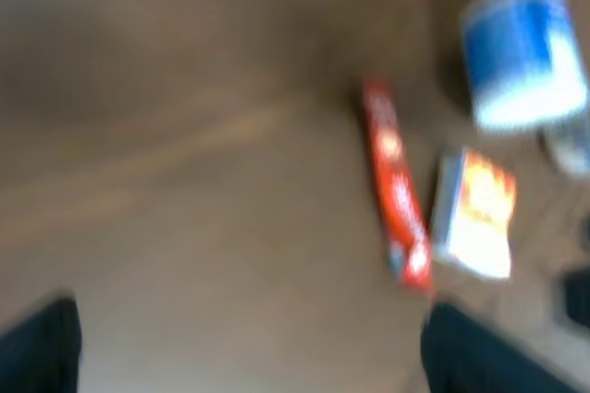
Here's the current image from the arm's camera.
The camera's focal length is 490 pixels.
Question: Does the red packet at (x=410, y=246) lie within pixel columns width / 2 to width?
A: no
B: yes
Answer: B: yes

Question: After giving the photo a quarter turn to the left, is the gripper below or above the red packet at (x=410, y=246)?
A: below
B: above
Answer: A: below

